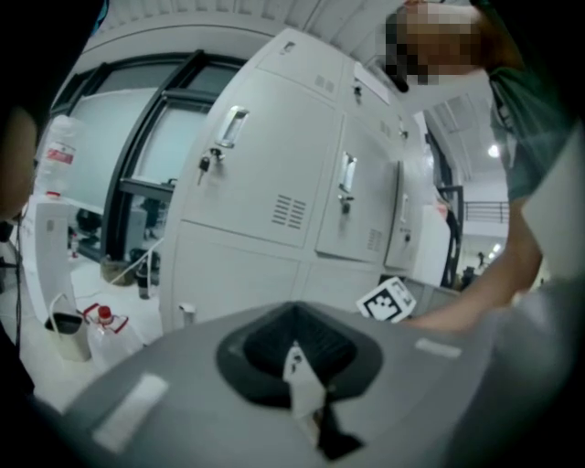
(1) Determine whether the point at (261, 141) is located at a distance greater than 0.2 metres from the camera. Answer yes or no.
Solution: Yes.
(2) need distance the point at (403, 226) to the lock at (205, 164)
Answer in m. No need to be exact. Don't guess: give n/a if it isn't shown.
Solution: Looks like 0.61 metres.
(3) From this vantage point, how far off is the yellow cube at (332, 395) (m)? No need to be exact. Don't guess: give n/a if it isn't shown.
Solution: n/a
